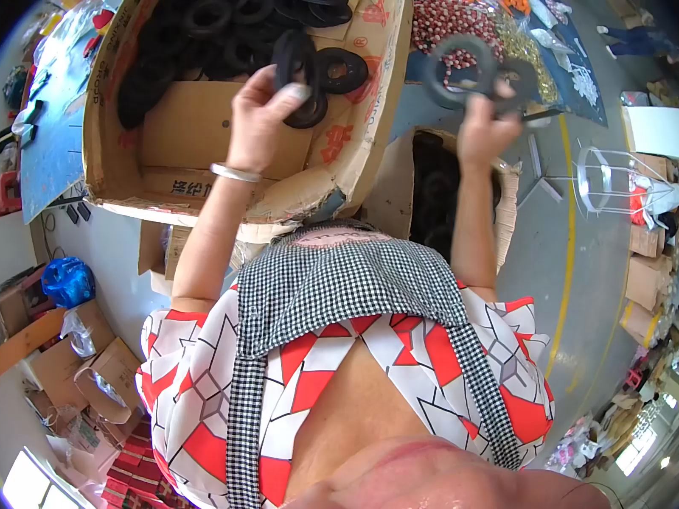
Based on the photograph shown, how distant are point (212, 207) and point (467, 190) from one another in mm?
312

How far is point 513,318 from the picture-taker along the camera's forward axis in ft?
0.84

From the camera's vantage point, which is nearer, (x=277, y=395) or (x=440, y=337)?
(x=277, y=395)

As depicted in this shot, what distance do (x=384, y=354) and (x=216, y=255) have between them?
0.743ft

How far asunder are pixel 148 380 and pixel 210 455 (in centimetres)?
10.5

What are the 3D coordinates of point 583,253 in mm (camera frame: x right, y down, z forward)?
(2055, -62, 1499)

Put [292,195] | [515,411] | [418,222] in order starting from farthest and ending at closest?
[418,222]
[292,195]
[515,411]

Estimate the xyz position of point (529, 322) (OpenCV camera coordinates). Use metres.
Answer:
(0.221, 0.075, 0.239)

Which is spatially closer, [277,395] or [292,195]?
[277,395]

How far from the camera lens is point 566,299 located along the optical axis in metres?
1.58

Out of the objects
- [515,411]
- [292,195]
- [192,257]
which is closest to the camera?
[515,411]

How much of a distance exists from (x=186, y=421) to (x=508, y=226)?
86.6cm

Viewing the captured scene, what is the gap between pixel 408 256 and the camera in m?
0.25

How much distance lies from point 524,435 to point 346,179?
0.42 meters

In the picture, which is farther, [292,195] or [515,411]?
[292,195]

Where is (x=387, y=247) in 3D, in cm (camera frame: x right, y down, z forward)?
(4.8, -0.7, 26.2)

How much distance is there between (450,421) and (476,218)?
0.25 m

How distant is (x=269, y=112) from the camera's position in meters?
0.23

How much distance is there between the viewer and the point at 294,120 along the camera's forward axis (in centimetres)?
50.1

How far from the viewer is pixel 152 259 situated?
1041 mm

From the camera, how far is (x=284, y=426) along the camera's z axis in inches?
5.57

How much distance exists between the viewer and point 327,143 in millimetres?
590

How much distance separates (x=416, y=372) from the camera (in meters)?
0.18
